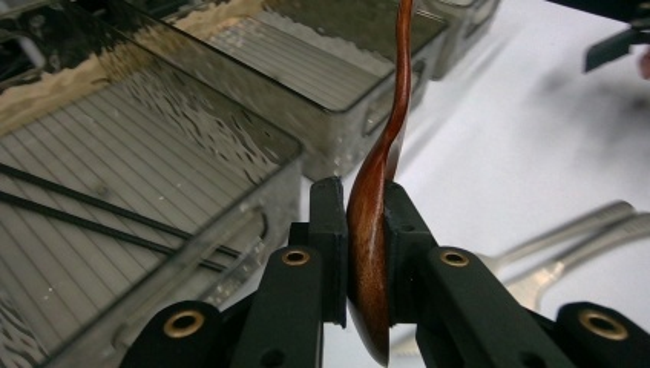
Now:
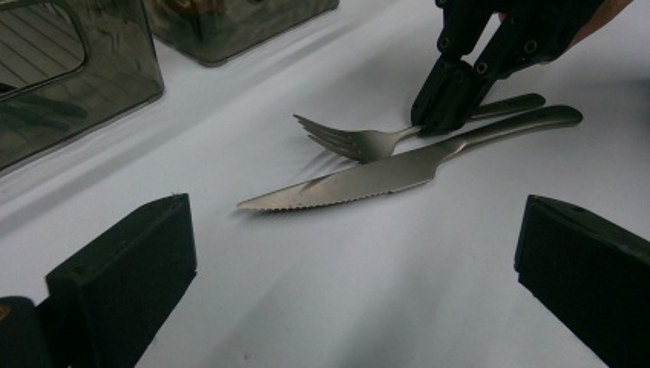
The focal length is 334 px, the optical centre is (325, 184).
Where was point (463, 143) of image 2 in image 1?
[559, 265]
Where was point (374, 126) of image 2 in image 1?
[478, 246]
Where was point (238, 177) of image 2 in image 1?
hidden
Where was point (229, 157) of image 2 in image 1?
hidden
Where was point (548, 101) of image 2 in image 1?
[632, 201]
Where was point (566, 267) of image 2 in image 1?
on the gripper
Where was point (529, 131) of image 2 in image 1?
[618, 241]
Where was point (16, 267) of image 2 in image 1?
out of view
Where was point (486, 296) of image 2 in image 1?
out of view
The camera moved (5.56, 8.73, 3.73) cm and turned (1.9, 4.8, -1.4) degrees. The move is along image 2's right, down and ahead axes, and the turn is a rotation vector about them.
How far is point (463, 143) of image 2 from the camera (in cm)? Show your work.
Same point in image 1: (559, 265)
Lens distortion: small
Corrected for the turn = (559, 265) rotated by (-1.9, -4.8, 1.4) degrees = (519, 277)
Shift in y = 277 - 143 = 134 px
Pixels from centre = 277 - 184 = 93 px
Depth = (focal length * move down - pixels from centre * move ahead) / shift = (334 * 8.73 - 93 * 3.73) / 134 = (2915.82 - 346.89) / 134 = 2568.93 / 134 = 19.2 cm
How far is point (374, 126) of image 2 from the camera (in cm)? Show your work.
Same point in image 1: (478, 246)
Lens distortion: small
Corrected for the turn = (478, 246) rotated by (-1.9, -4.8, 1.4) degrees = (445, 259)
Shift in y = 259 - 126 = 133 px
Pixels from centre = 259 - 184 = 75 px
Depth = (focal length * move down - pixels from centre * move ahead) / shift = (334 * 8.73 - 75 * 3.73) / 133 = (2915.82 - 279.75) / 133 = 2636.07 / 133 = 19.8 cm
